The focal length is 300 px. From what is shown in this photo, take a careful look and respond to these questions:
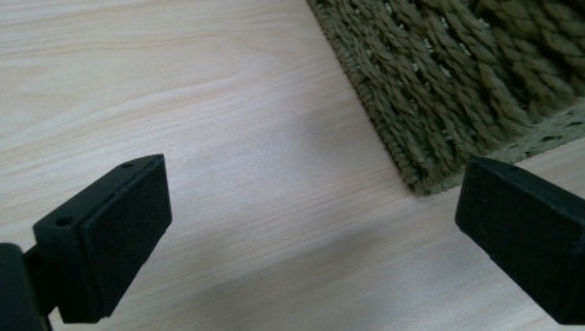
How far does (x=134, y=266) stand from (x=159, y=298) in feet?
0.145

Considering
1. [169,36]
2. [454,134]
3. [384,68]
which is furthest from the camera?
[169,36]

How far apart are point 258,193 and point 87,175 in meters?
0.070

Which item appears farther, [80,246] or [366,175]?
[366,175]

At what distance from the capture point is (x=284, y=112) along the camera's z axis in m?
0.143

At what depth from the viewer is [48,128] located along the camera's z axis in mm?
128

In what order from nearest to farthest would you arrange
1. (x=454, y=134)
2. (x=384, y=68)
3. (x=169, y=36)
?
(x=454, y=134) → (x=384, y=68) → (x=169, y=36)

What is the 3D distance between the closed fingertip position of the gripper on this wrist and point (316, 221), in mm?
25

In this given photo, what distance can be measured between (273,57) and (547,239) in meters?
0.133

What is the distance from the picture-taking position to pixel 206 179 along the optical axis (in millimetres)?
127

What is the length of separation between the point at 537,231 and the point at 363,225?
6.8cm

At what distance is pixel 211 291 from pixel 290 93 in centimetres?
9.5

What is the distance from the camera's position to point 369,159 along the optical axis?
13.8cm

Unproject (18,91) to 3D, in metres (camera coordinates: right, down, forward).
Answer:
(-0.123, -0.033, 0.133)

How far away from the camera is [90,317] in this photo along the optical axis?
0.060m

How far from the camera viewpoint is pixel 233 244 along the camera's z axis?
0.118 metres

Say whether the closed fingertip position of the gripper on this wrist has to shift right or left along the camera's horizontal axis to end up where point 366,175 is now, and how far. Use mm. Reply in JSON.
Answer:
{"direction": "right", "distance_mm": 23}

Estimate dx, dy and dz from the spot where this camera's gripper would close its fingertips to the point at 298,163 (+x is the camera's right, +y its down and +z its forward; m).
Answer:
(-0.007, -0.003, 0.022)

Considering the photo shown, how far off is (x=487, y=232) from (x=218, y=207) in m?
0.093

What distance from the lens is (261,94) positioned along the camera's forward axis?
0.477 ft

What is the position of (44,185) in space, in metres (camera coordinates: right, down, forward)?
(-0.099, 0.008, 0.119)

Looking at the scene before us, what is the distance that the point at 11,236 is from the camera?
11.1 centimetres

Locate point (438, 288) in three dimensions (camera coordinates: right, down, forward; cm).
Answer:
(5.8, 5.0, 12.0)

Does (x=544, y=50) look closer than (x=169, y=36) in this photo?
Yes

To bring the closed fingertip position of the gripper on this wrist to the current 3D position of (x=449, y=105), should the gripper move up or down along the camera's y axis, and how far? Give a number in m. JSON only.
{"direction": "up", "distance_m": 0.022}

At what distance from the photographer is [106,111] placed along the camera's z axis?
5.27 inches

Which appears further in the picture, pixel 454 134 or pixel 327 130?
pixel 327 130
